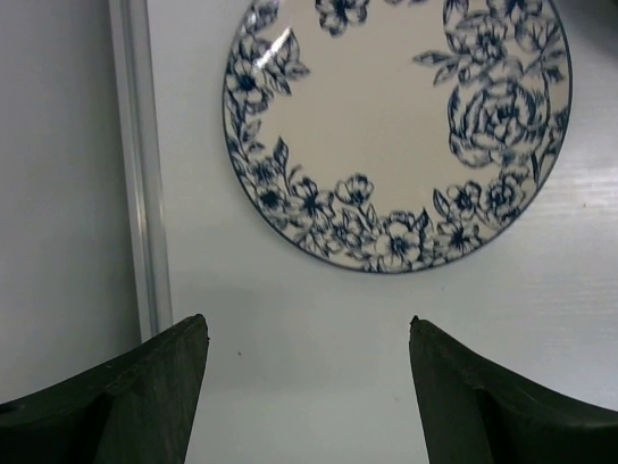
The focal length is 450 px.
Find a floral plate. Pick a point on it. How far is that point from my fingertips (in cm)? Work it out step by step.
Where the fingertips would meet: at (307, 329), depth ≈ 14.9 cm
Floral plate: at (395, 127), depth ≈ 29.9 cm
Forward = object depth - fingertip depth = 29.9 - 14.9 = 15.0 cm
Right of the fingertips ≈ 5.2 cm
Down from the fingertips ≈ -11.6 cm
Straight-line distance = √(forward² + right² + down²) = √(15.0² + 5.2² + (-11.6)²) = 19.7 cm
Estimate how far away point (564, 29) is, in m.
0.256
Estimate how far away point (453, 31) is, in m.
0.285
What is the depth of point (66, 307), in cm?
34.6
